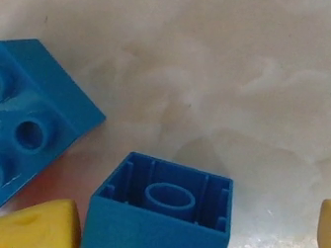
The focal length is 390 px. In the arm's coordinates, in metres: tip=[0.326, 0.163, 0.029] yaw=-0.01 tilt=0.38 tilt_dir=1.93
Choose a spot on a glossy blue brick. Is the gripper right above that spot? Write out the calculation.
Glossy blue brick: pixel (153, 237)
Where the gripper would land: (200, 219)
Offset right in the image ≈ -0.007 m
Offset up in the image ≈ 0.004 m
Image right, in the arm's axes = (cos(yaw), sin(yaw)) = (cos(-0.01), sin(-0.01)) = (1.000, -0.010)
Image up, in the arm's axes = (-sin(yaw), cos(yaw)) = (0.010, 1.000)
Move = offset right * image right + offset up * image up = -0.007 * (1.000, -0.010) + 0.004 * (0.010, 1.000) = (-0.007, 0.004) m
New position = tip + move = (0.326, 0.163) + (-0.007, 0.004) = (0.319, 0.167) m
Distance to move = sqrt((-0.007)^2 + 0.004^2) = 0.008 m
Lined up (within 0.02 m)? 0.008 < 0.02, so yes
